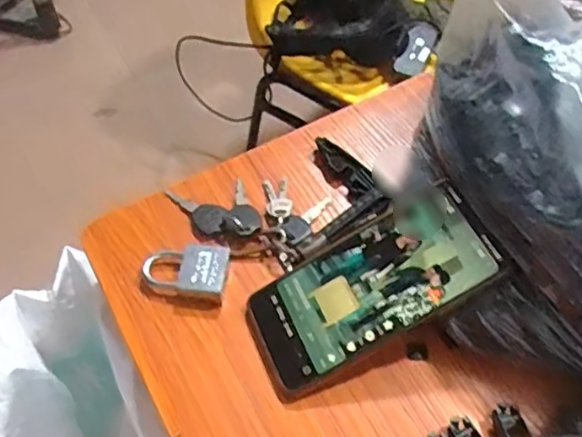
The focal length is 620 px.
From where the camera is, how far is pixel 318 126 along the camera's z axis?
540 millimetres

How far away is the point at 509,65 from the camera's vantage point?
1.231ft

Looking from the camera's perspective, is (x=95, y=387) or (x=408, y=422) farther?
(x=95, y=387)

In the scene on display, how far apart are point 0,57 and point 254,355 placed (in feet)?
4.769

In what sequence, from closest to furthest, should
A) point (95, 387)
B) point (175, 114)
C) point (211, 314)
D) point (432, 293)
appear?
point (432, 293) → point (211, 314) → point (95, 387) → point (175, 114)

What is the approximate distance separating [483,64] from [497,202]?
0.094 meters

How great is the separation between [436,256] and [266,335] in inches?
4.92

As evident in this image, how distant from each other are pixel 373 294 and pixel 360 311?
1.4 centimetres

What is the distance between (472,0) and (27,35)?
56.13 inches

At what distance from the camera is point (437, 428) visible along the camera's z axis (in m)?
0.390

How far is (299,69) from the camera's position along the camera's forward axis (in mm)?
1011

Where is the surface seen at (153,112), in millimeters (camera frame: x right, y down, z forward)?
(-308, -236, 1373)

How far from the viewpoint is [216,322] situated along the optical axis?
430 mm

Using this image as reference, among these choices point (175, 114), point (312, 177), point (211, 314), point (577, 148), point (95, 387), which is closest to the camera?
point (577, 148)

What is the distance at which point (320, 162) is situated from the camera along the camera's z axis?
51.1cm

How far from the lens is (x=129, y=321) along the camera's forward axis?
43.9 cm

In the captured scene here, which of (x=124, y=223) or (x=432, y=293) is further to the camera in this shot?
(x=124, y=223)

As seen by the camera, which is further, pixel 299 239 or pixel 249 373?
pixel 299 239

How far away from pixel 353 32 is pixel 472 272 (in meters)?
0.640

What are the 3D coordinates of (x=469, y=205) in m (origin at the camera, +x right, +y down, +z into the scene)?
(0.114, -0.008, 0.394)

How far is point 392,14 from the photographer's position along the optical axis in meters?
0.957

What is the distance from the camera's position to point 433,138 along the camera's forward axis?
437 mm

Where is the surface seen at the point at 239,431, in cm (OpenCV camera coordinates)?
(-3.3, 13.6, 39.4)
